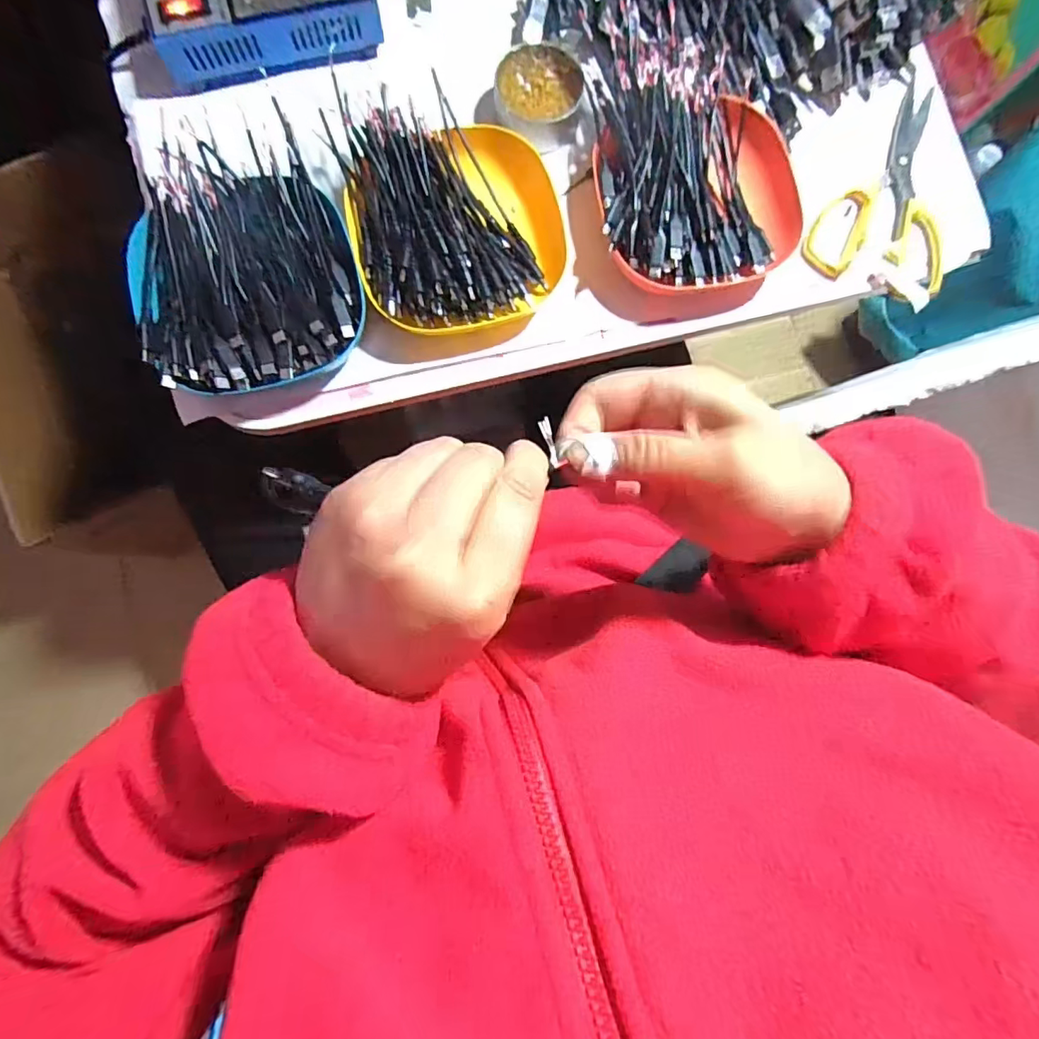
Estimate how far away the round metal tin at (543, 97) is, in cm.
38.5
